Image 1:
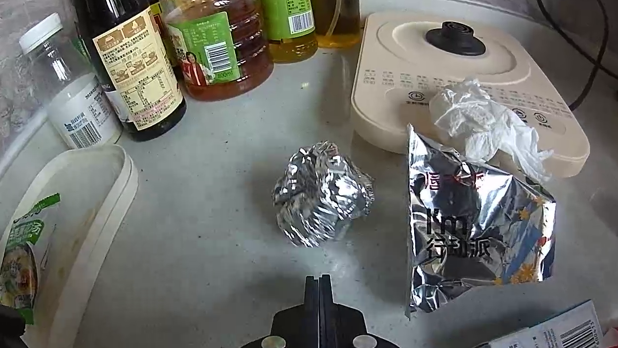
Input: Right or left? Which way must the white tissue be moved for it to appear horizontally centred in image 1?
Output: Left.
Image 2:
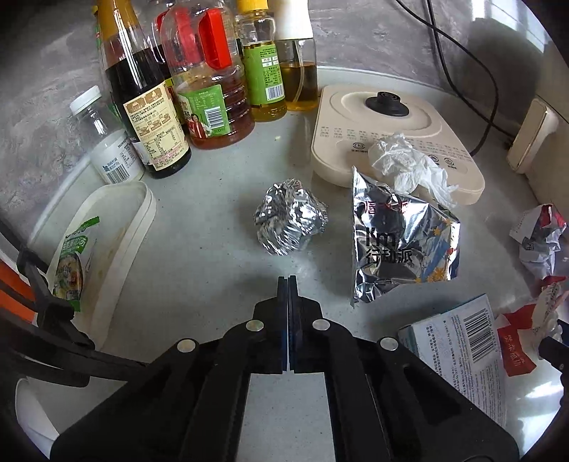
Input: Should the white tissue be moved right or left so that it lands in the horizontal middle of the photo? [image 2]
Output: Left.
